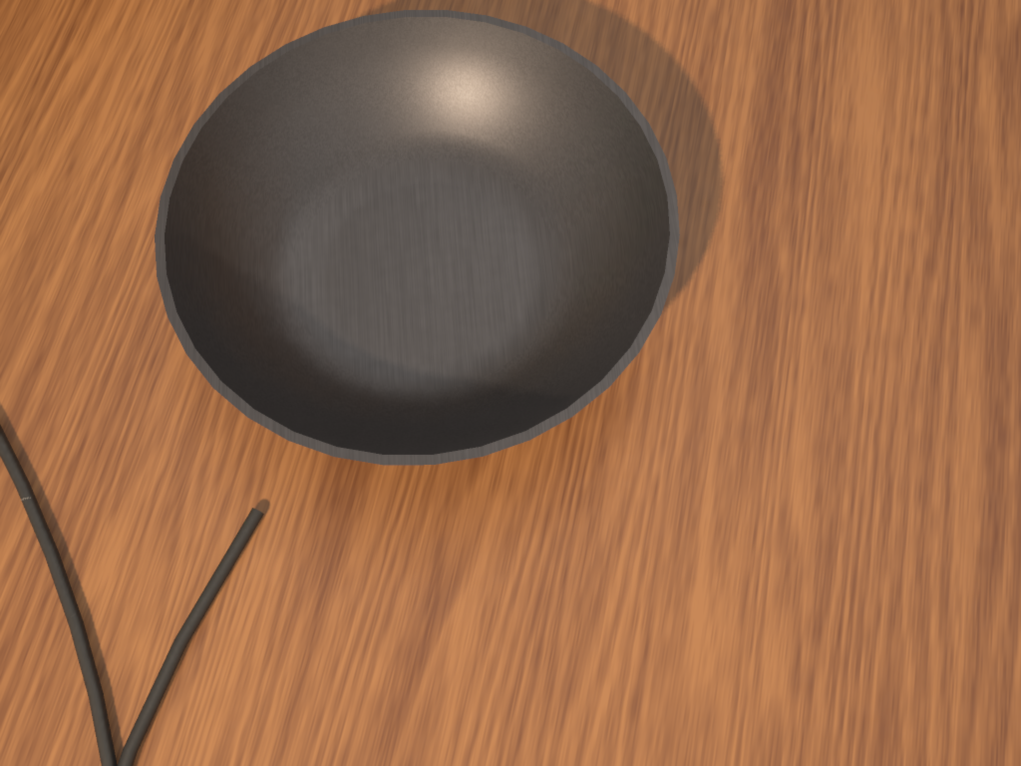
Query: Is the camera more than 800 mm away from the bowl near (417,237)?
1) No 2) Yes
Result: 1)
Query: How far does point (638,290) lie from the point of view of this shot?
1) 324 mm 2) 231 mm
Result: 1)
Query: Point (257,376) and point (572,25): which is further from the camera?
1) point (257,376) 2) point (572,25)
Result: 2)
Query: What's the depth of point (1009,369) in this frame?
1) 159 mm 2) 344 mm
Result: 2)
Query: What's the depth of point (917,169) in this frame?
1) 373 mm 2) 545 mm
Result: 1)
Query: Give the depth of point (174,193) relative to the camera.
1) 530 mm 2) 327 mm
Result: 2)
